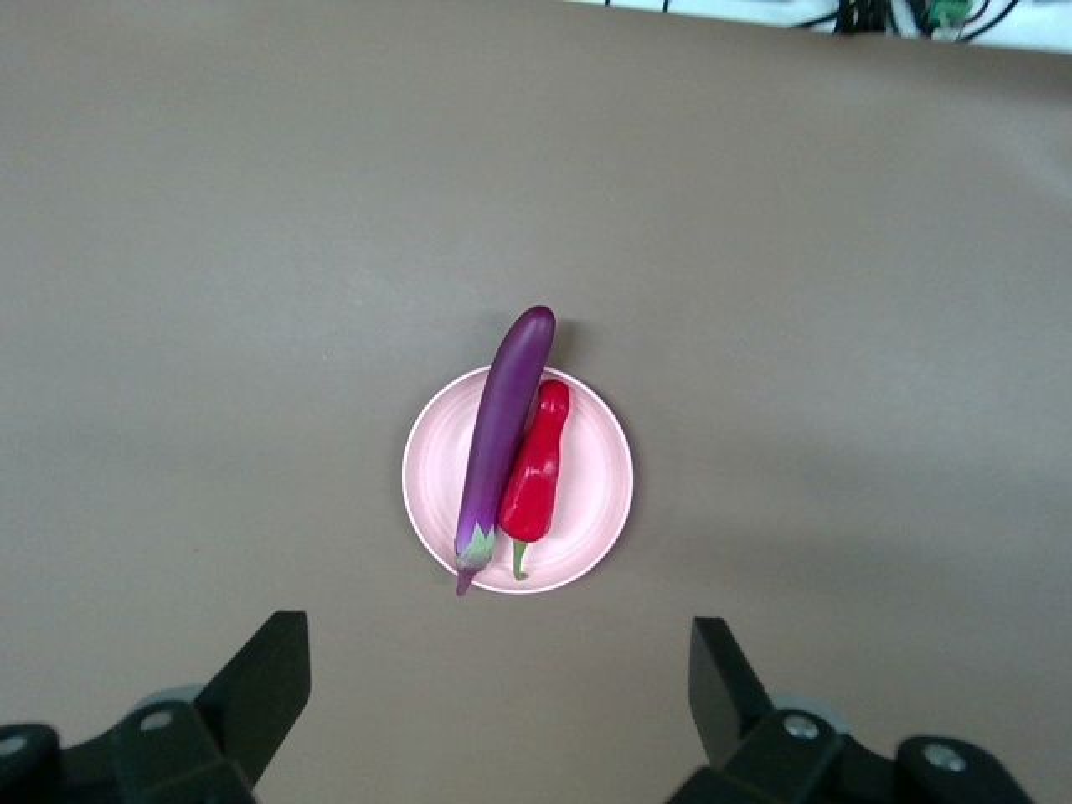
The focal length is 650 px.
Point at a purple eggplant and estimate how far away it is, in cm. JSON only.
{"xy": [523, 352], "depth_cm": 50.7}
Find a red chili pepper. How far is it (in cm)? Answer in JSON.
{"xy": [526, 506], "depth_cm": 52.3}
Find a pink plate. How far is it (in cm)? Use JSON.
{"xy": [593, 501], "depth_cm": 56.5}
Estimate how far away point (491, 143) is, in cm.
56.8
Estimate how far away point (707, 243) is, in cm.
55.7
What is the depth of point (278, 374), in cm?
59.3
